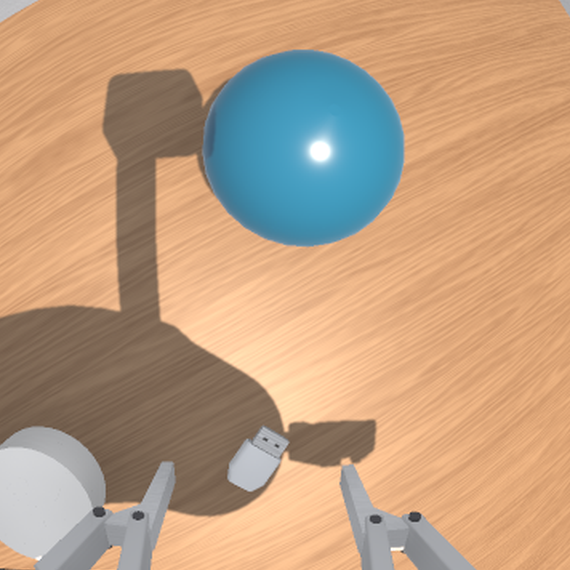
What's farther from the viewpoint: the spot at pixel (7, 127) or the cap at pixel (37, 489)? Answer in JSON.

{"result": "spot at pixel (7, 127)"}

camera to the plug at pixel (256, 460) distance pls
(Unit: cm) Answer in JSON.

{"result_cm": 16.7}

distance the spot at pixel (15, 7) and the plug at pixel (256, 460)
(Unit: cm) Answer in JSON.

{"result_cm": 124.7}

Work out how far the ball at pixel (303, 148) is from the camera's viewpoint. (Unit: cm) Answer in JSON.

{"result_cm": 10.9}

